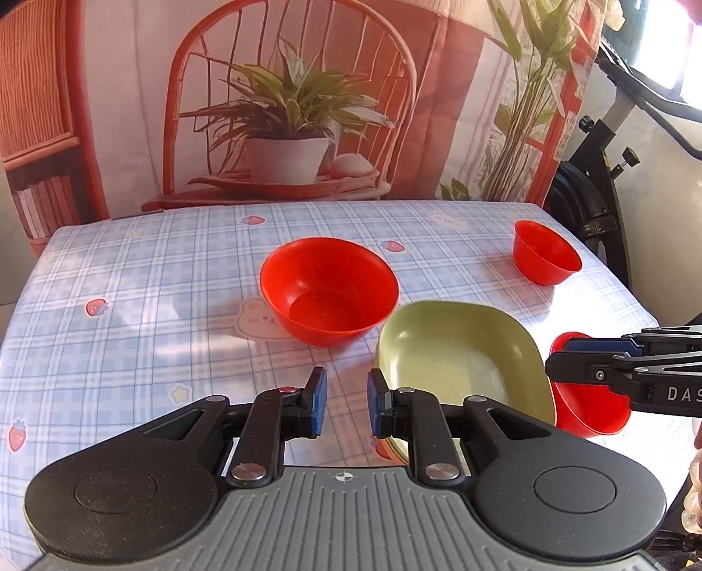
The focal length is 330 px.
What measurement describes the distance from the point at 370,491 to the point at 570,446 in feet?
0.16

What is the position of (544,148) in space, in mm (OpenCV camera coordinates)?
(467, -346, 612)

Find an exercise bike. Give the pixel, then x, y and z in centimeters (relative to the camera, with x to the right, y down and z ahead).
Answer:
(596, 176), at (66.9, -32.0, 64.4)

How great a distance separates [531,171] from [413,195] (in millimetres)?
321

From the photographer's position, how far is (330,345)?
0.851 ft

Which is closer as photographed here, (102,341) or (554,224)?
(102,341)

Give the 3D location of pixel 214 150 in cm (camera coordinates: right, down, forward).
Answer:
(-19.3, -21.5, 42.7)

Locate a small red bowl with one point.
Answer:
(546,253)

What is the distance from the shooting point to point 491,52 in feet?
1.37

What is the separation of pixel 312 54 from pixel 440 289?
36.0 centimetres

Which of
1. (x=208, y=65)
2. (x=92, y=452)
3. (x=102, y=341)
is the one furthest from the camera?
(x=208, y=65)

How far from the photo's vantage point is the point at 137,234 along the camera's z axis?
0.34m

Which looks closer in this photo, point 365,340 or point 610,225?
point 365,340

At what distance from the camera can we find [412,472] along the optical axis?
0.199ft

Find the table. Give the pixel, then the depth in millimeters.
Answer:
(131,308), 262 millimeters

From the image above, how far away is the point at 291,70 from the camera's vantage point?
375 mm

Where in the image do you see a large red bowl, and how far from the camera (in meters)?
(327, 290), 0.307 meters

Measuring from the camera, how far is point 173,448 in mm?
62

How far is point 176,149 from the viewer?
0.40 m

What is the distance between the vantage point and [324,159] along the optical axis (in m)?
0.50

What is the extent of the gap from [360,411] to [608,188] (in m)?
0.86
